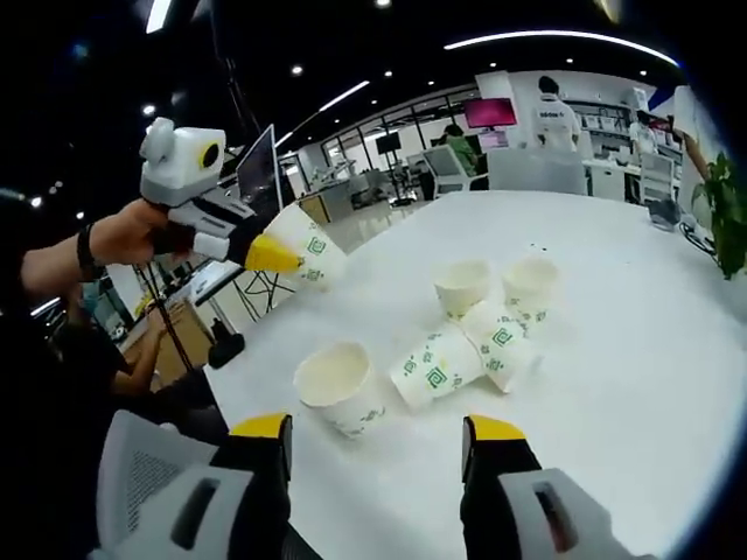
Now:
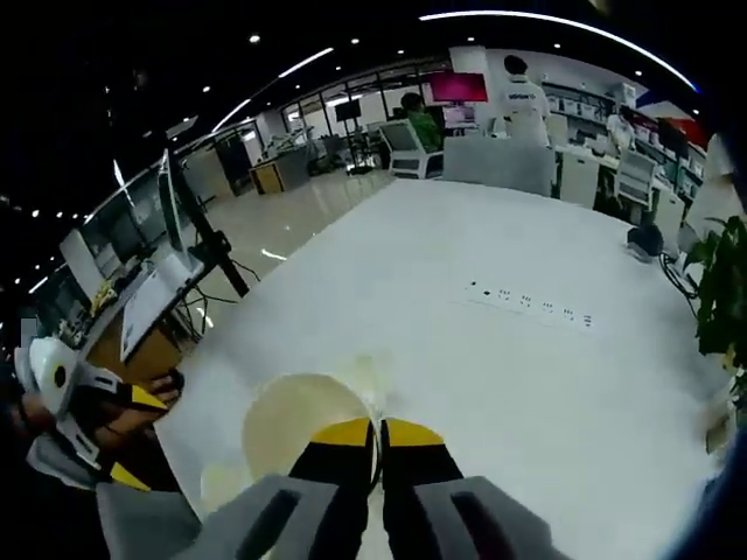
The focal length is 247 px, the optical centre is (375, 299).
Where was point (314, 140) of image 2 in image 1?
[356, 175]
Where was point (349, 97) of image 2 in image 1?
[386, 131]
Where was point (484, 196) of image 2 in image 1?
[527, 198]
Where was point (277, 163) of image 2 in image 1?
[322, 195]
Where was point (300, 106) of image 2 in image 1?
[340, 141]
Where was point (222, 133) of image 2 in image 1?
hidden
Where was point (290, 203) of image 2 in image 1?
[336, 233]
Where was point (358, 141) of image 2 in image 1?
[399, 175]
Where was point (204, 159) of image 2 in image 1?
hidden
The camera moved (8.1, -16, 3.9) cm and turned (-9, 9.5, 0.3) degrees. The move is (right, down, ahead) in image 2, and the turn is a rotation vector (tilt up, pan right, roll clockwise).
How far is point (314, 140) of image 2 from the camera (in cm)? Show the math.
Same point in image 1: (356, 175)
Lens distortion: too large to triangulate
Depth ≈ 430.9 cm
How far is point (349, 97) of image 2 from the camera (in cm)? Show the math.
Same point in image 1: (386, 131)
Lens distortion: too large to triangulate
Depth ≈ 394.7 cm
